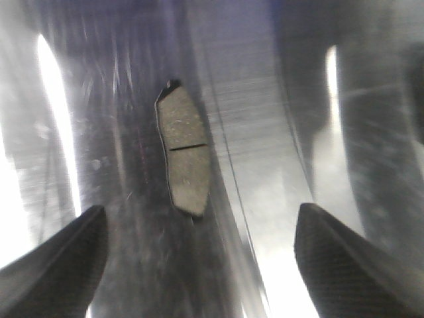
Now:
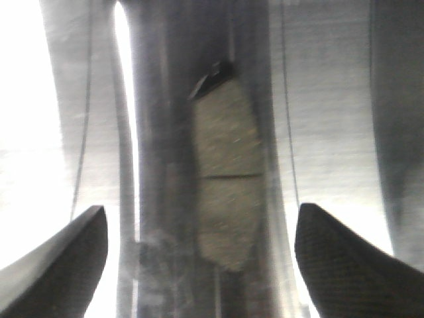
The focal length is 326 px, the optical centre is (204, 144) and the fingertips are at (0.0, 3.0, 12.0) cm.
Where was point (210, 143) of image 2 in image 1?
[171, 126]
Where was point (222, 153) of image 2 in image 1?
[179, 132]
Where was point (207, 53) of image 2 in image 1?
[162, 75]
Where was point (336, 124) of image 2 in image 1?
[252, 111]
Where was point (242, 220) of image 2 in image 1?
[198, 176]
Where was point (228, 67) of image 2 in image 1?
[176, 82]
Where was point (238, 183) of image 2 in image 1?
[192, 151]
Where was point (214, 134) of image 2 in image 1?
[173, 120]
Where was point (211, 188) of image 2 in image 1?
[175, 156]
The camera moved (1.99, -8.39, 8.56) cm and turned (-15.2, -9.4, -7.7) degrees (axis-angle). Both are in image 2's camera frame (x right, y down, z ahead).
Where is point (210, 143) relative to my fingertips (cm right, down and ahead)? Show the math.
Same point in image 1: (171, 126)
Lens distortion: small
Corrected for the turn = (171, 126) rotated by (15.2, 9.4, 7.7) degrees = (233, 35)
Parallax in y = 35 − 143 = -108 px
Pixels from centre = 35 − 144 = -109 px
Depth = (focal length × move down − pixels from centre × move ahead) ÷ parallax = (326 × (-8.39) − (-109) × 8.56) ÷ (-108) = (-2735.14 − (-933.04)) ÷ (-108) = -1802.1 ÷ (-108) = 16.7 cm
Right of the camera = (x − centre x) × depth ÷ focal length = (210 − 204) × 16.7 ÷ 326 = 0.3 cm
Down from the camera = (y − centre y) × depth ÷ focal length = (143 − 144) × 16.7 ÷ 326 = -0.1 cm
From the fingertips = (right, down, depth) − fingertips = (0.3, -0.1, 16.7) − (0.0, 3.0, 12.0) = (0.3, -3.1, 4.7) cm
Would the fingertips close on that exact spot? no
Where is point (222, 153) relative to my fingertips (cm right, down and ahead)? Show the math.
Same point in image 1: (179, 132)
Lens distortion: small
Corrected for the turn = (179, 132) rotated by (15.2, 9.4, 7.7) degrees = (241, 43)
Parallax in y = 43 − 153 = -110 px
Pixels from centre = 43 − 144 = -101 px
Depth = (focal length × move down − pixels from centre × move ahead) ÷ parallax = (326 × (-8.39) − (-101) × 8.56) ÷ (-110) = (-2735.14 − (-864.56)) ÷ (-110) = -1870.58 ÷ (-110) = 17.0 cm
Right of the camera = (x − centre x) × depth ÷ focal length = (222 − 204) × 17.0 ÷ 326 = 0.9 cm
Down from the camera = (y − centre y) × depth ÷ focal length = (153 − 144) × 17.0 ÷ 326 = 0.5 cm
From the fingertips = (right, down, depth) − fingertips = (0.9, 0.5, 17.0) − (0.0, 3.0, 12.0) = (0.9, -2.5, 5.0) cm
Would the fingertips close on that exact spot? no
